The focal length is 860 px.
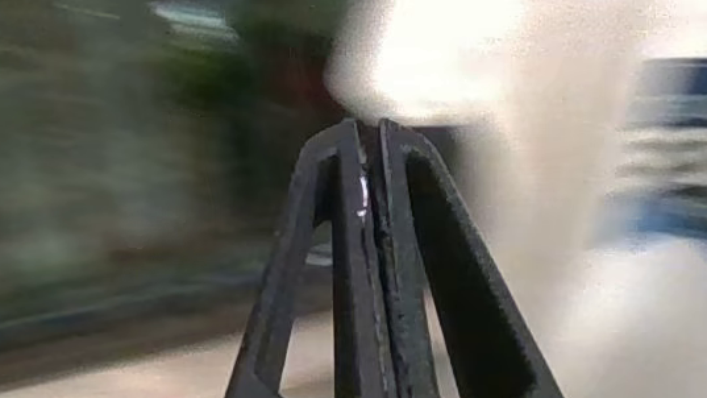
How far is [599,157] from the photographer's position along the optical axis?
1.724 feet

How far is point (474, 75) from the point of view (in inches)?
20.70

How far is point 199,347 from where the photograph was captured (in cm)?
118.5

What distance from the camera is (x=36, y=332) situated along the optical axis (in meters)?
1.134

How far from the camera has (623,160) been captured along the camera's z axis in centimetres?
52.1

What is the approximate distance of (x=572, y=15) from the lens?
49.3 cm

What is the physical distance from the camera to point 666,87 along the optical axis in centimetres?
49.0
